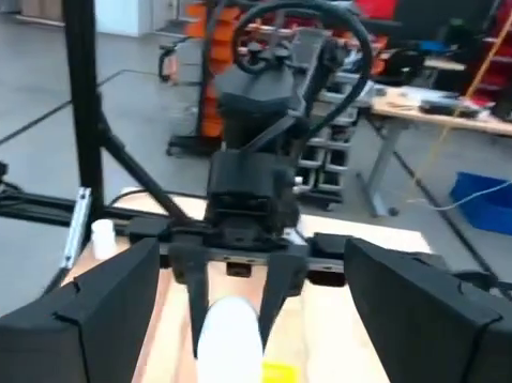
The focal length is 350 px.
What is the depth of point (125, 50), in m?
5.075
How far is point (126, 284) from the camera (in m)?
0.079
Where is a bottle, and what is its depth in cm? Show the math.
Position in the image: (229, 330)
Edges: (199, 339), (260, 339)
Apparent span = 260 - 199 = 61 px
Actual span ≈ 3.6 cm
Distance = focal length * actual span / apparent span = 350 * 3.6 / 61 = 20.7 cm
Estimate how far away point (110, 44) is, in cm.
533.2
